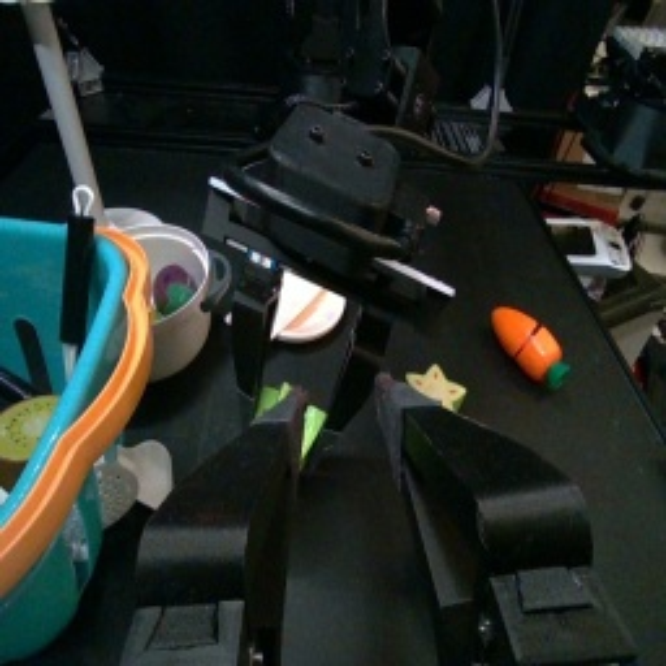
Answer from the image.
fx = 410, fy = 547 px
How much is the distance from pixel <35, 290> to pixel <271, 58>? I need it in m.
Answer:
0.644 metres
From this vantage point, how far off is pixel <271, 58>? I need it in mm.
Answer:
792 millimetres
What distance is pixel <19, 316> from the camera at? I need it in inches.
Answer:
11.4 inches
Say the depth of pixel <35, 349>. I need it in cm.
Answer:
30.3 centimetres
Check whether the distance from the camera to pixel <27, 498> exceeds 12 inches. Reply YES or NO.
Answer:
NO
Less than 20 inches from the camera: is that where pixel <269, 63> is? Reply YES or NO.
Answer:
NO
